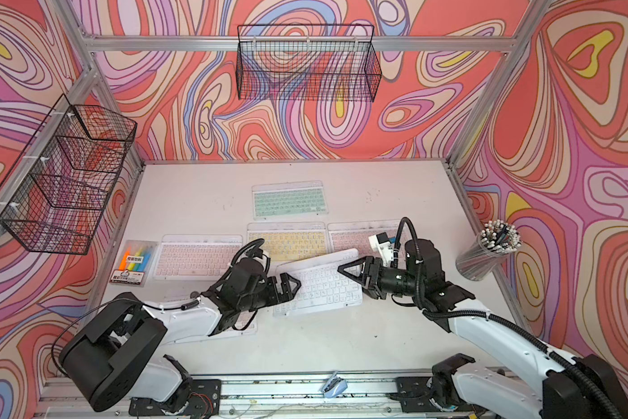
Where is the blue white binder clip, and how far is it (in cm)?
(337, 385), 75.1 cm
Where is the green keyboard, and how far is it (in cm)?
(277, 199), 111.7 cm
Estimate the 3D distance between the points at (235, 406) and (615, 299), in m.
0.819
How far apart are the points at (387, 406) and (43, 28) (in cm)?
118.5
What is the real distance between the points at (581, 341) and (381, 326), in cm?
42.7
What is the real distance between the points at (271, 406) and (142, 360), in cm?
42.4
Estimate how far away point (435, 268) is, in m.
0.653
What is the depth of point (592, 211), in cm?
70.1
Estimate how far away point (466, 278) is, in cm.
93.0
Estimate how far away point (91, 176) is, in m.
0.949
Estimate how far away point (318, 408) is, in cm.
74.3
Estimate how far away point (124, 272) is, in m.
0.928
